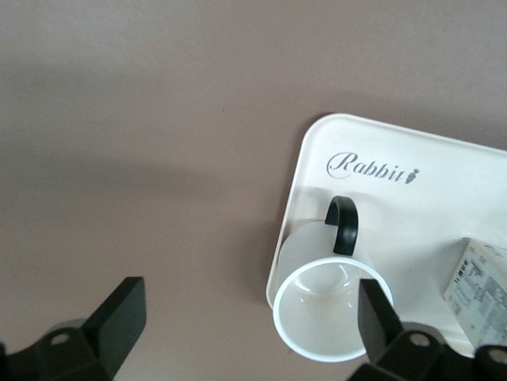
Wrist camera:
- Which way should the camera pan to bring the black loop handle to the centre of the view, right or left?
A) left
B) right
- B
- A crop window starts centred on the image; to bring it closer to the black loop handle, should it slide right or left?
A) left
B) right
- B
